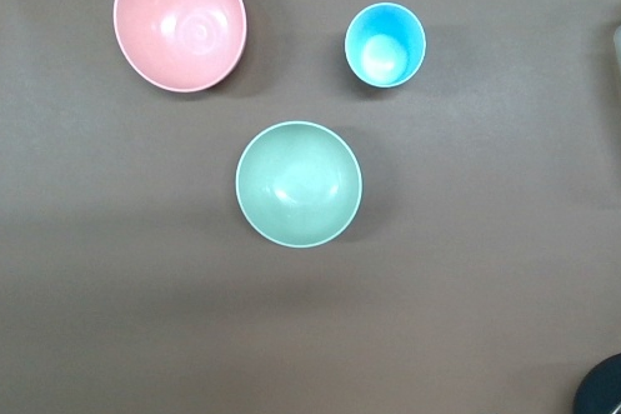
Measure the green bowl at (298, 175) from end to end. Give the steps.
Actual span ~ 13.6 cm
Endpoints: (299, 121), (299, 247)
Span in pixels = 247 - 121 = 126 px
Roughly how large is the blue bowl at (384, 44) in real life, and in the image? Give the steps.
Actual span ~ 8.7 cm
Endpoints: (385, 3), (385, 86)
Span in pixels = 86 - 3 = 83 px
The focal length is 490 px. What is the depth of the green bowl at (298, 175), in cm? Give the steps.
Depth = focal length * actual span / span in pixels = 490 * 13.6 / 126 = 52.9 cm
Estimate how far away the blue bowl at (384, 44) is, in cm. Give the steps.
Depth = focal length * actual span / span in pixels = 490 * 8.7 / 83 = 51.4 cm
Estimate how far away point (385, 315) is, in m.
0.60
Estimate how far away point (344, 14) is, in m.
0.53
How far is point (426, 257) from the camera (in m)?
0.58
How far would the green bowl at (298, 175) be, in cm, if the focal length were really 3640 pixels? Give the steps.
Depth = focal length * actual span / span in pixels = 3640 * 13.6 / 126 = 392.9 cm
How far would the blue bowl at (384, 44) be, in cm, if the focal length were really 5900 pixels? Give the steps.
Depth = focal length * actual span / span in pixels = 5900 * 8.7 / 83 = 618.4 cm
